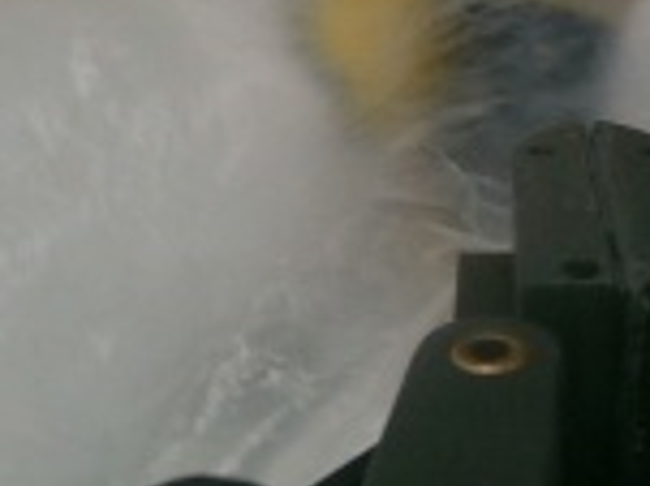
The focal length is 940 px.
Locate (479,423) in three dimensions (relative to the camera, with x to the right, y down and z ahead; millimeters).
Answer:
(11, 12, 65)

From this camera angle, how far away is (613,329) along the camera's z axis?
3.10 inches

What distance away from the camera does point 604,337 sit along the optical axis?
0.259ft

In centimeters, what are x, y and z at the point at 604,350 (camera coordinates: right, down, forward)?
(2.4, 0.9, 7.9)

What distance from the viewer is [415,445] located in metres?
0.06

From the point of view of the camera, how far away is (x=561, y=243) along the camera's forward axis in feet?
0.28

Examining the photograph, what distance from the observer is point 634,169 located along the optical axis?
0.10 m

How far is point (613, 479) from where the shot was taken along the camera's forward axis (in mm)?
80

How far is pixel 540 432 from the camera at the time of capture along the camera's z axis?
0.206ft

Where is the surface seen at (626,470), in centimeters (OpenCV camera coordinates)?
(2.6, 2.0, 8.0)

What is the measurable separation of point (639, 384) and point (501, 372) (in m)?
0.01

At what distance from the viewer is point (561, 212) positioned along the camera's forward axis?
3.58 inches

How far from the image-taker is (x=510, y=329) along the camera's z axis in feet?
0.25
